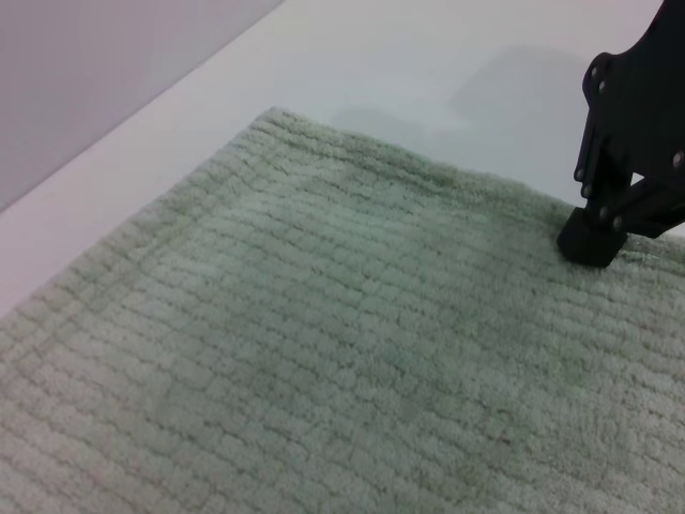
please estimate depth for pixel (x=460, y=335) 23.5 centimeters
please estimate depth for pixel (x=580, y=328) 23.5 centimeters
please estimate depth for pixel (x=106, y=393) 22.3 centimeters
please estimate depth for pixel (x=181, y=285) 25.7 centimeters
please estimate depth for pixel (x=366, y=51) 38.6 centimeters
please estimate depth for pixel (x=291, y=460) 20.4 centimeters
